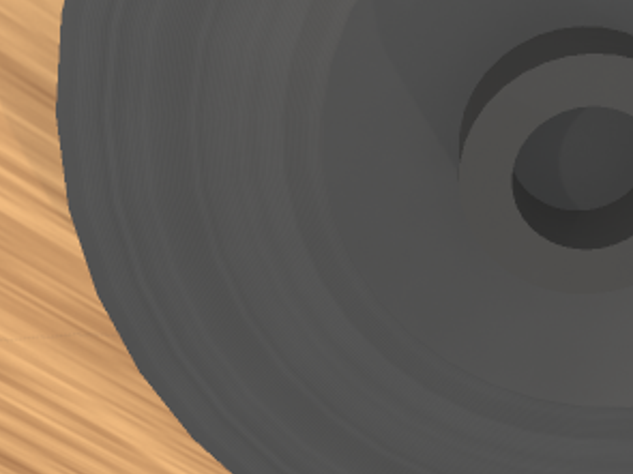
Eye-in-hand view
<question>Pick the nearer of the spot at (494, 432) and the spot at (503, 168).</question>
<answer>the spot at (503, 168)</answer>
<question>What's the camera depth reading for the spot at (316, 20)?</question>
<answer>about 22.5 cm</answer>
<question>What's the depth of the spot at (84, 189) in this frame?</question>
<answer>about 23.3 cm</answer>
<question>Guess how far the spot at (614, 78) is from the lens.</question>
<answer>about 20.4 cm</answer>
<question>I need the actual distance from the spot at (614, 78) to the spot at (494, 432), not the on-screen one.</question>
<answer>about 10.0 cm</answer>
